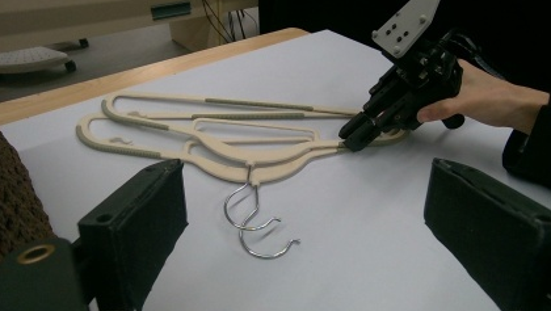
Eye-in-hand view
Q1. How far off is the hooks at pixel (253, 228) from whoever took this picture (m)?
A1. Approx. 0.257 m

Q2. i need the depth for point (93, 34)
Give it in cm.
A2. Approx. 125.9 cm

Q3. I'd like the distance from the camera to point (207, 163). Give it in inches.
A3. Approx. 12.1 in

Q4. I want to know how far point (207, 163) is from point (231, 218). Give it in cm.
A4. Approx. 7.4 cm

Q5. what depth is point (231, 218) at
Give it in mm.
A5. Approx. 266 mm

